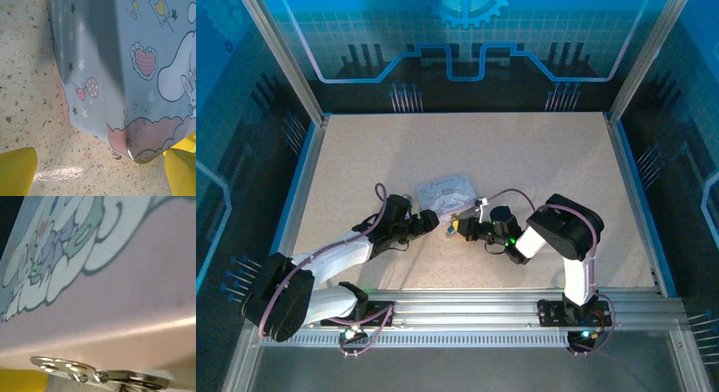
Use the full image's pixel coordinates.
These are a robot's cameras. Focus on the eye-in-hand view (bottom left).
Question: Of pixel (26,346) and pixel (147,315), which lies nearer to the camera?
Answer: Pixel (147,315)

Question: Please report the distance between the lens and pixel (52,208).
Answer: ~11.8 cm

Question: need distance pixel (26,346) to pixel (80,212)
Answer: ~3.8 cm

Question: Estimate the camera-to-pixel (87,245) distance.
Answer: ~7.8 cm

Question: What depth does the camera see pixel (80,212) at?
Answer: ~9.1 cm

